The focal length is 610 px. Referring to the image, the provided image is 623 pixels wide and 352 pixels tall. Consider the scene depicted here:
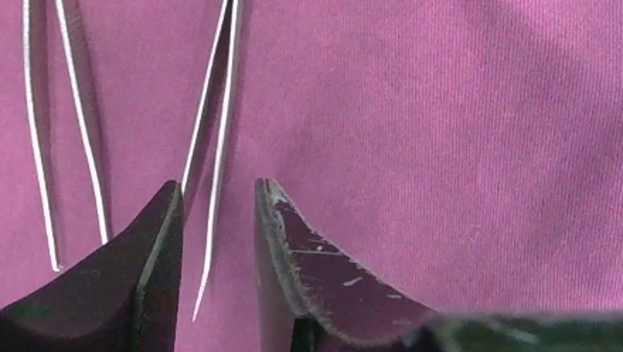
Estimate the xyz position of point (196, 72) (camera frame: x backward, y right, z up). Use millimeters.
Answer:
(-151, -29, 26)

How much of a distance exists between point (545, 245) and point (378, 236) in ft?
0.134

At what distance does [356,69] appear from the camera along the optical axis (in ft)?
0.488

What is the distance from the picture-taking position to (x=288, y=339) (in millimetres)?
95

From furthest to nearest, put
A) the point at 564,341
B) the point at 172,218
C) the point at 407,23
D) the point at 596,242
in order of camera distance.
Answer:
1. the point at 596,242
2. the point at 407,23
3. the point at 172,218
4. the point at 564,341

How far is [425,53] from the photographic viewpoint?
5.75 inches

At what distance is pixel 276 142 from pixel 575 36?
7.2 centimetres

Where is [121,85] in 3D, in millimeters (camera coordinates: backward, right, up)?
(-154, -50, 24)

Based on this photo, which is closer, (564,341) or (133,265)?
(564,341)

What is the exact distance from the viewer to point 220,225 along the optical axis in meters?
0.170

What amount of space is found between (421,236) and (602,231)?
42 mm

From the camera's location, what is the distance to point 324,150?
0.158m

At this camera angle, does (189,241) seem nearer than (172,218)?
No

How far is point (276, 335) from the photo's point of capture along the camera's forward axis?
114 mm

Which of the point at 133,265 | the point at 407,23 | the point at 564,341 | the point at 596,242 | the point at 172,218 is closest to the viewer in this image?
the point at 564,341

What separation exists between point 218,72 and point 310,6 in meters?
0.028

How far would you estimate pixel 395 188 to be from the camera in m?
0.162

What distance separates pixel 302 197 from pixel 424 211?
1.22 inches

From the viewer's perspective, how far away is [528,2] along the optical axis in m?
0.139

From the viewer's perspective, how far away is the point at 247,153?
0.525 ft

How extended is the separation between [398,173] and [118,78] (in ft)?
0.249

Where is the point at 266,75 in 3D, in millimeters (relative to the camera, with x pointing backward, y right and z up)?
(-151, -11, 25)
